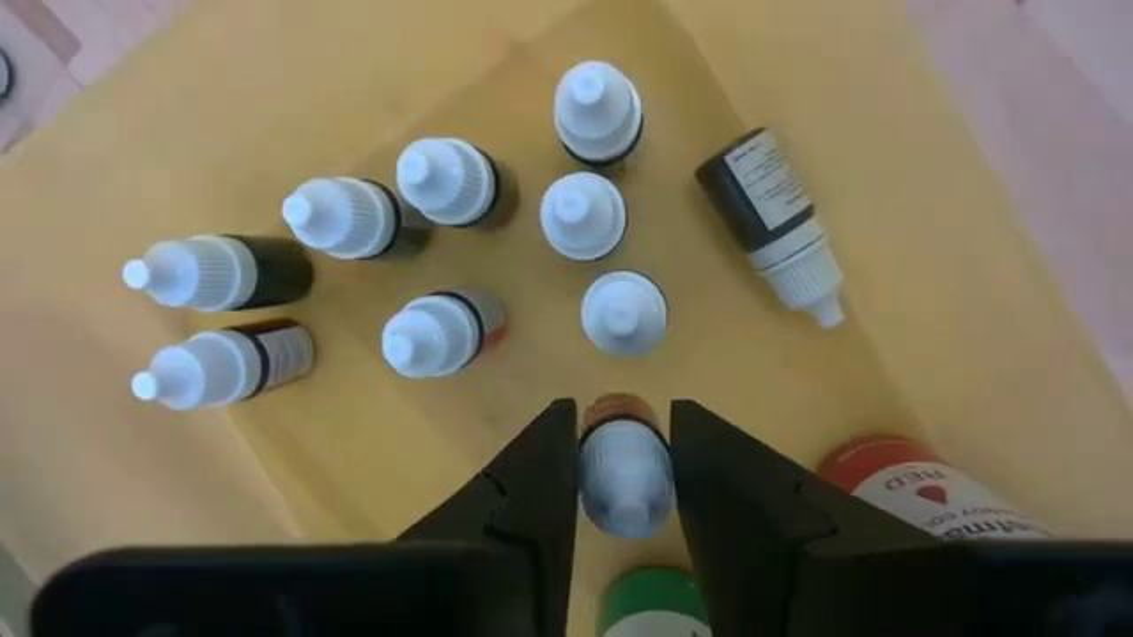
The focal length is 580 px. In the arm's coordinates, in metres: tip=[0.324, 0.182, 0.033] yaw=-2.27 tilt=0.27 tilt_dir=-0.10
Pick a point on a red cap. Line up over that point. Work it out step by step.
Red cap: at (866, 459)
Where the gripper would land: (623, 418)
Error right in the image ≈ 0.058 m
Error up in the image ≈ -0.019 m
Image right, in the arm's axes = (cos(yaw), sin(yaw)) = (cos(-2.27), sin(-2.27)) = (-0.644, -0.765)
Image up, in the arm's axes = (-sin(yaw), cos(yaw)) = (0.765, -0.644)
Move = error right × image right + error up × image up = 0.058 × (-0.644, -0.765) + (-0.019) × (0.765, -0.644) = (-0.052, -0.032) m
Goal = tip + move = (0.324, 0.182) + (-0.052, -0.032) = (0.272, 0.150) m
Distance to move = √((-0.052)² + (-0.032)²) = 0.061 m
Lined up already (within 0.02 m)? 0.061 ≥ 0.02, so no
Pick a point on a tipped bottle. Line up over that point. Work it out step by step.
Tipped bottle: at (774, 216)
Where the gripper would land: (623, 418)
Error right in the image ≈ 0.031 m
Error up in the image ≈ 0.039 m
Image right, in the arm's axes = (cos(yaw), sin(yaw)) = (cos(-2.27), sin(-2.27)) = (-0.644, -0.765)
Image up, in the arm's axes = (-sin(yaw), cos(yaw)) = (0.765, -0.644)
Move = error right × image right + error up × image up = 0.031 × (-0.644, -0.765) + 0.039 × (0.765, -0.644) = (0.010, -0.049) m
Goal = tip + move = (0.324, 0.182) + (0.010, -0.049) = (0.334, 0.133) m
Distance to move = √(0.010² + (-0.049)²) = 0.050 m
Lined up already (within 0.02 m)? 0.050 ≥ 0.02, so no
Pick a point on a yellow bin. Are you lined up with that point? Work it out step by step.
Yellow bin: at (213, 107)
Where the gripper would land: (623, 418)
Error right in the image ≈ -0.120 m
Error up in the image ≈ 0.071 m
Image right, in the arm's axes = (cos(yaw), sin(yaw)) = (cos(-2.27), sin(-2.27)) = (-0.644, -0.765)
Image up, in the arm's axes = (-sin(yaw), cos(yaw)) = (0.765, -0.644)
Move = error right × image right + error up × image up = -0.120 × (-0.644, -0.765) + 0.071 × (0.765, -0.644) = (0.132, 0.046) m
Goal = tip + move = (0.324, 0.182) + (0.132, 0.046) = (0.456, 0.228) m
Distance to move = √(0.132² + 0.046²) = 0.140 m
Lined up (within 0.02 m)? 0.140 ≥ 0.02, so no
